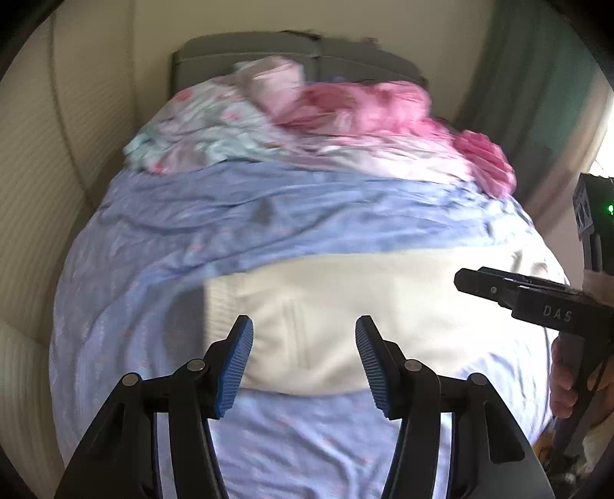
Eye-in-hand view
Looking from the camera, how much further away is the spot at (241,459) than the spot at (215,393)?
roughly 158 mm
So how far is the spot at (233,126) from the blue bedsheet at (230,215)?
roughly 364 mm
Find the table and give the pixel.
The camera can't see the table from here.
